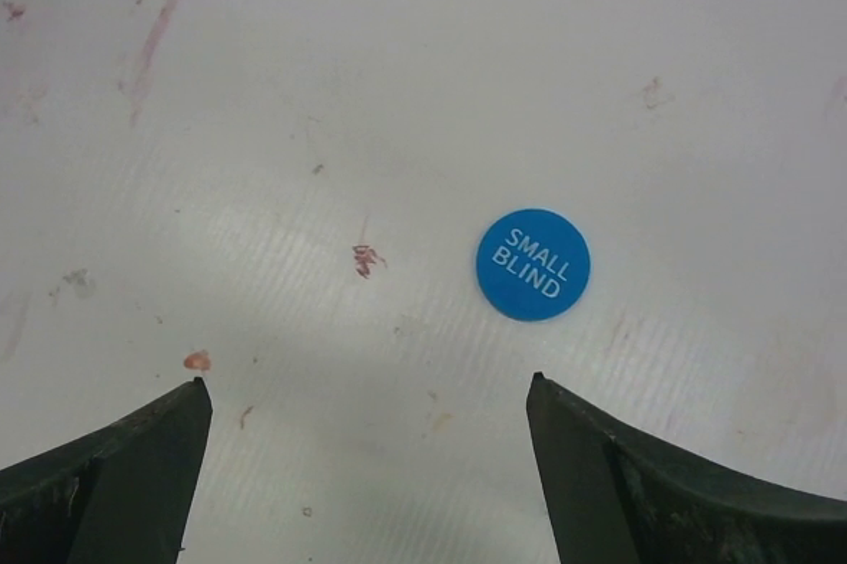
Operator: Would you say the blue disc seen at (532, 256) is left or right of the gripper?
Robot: right
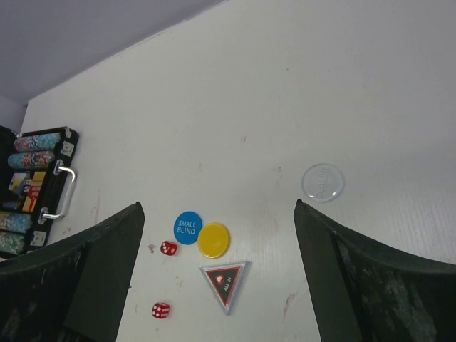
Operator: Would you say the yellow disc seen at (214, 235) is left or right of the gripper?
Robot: left
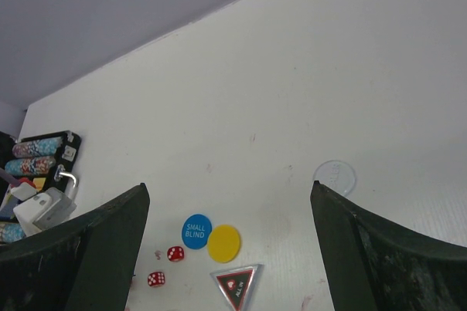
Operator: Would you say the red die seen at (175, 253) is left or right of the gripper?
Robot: left
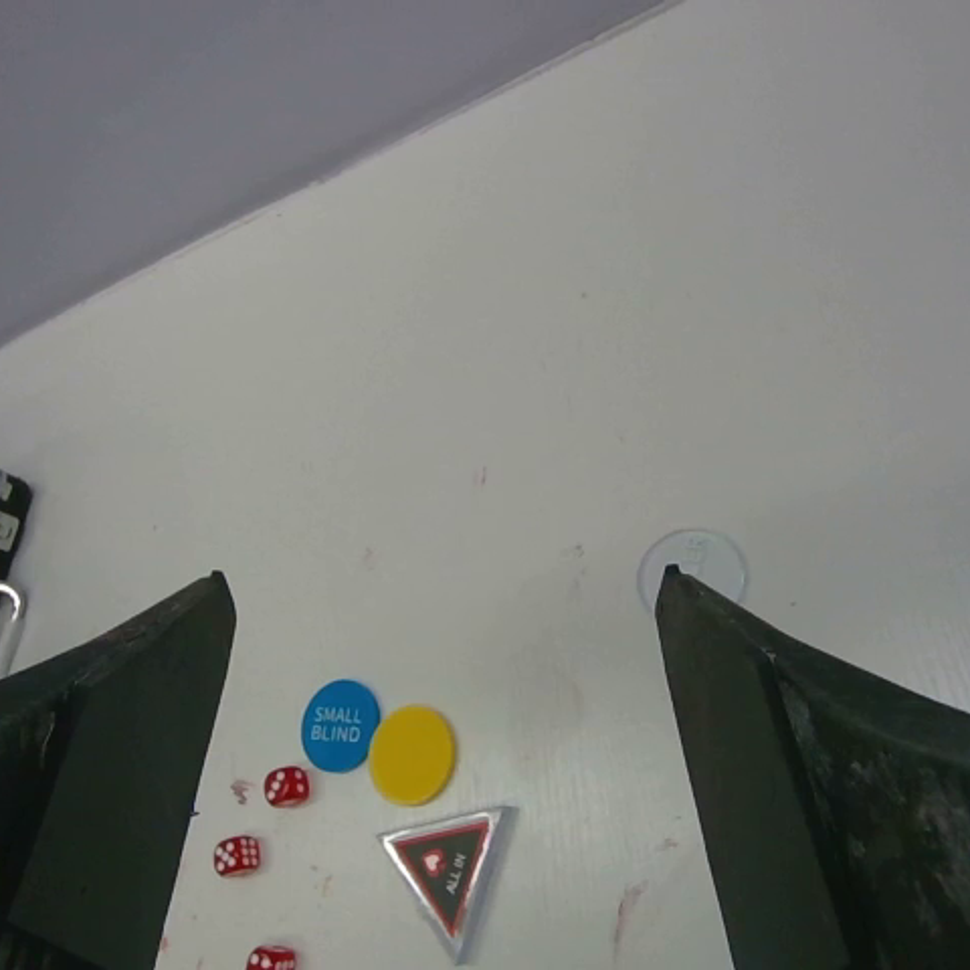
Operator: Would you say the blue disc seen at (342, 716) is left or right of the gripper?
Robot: left
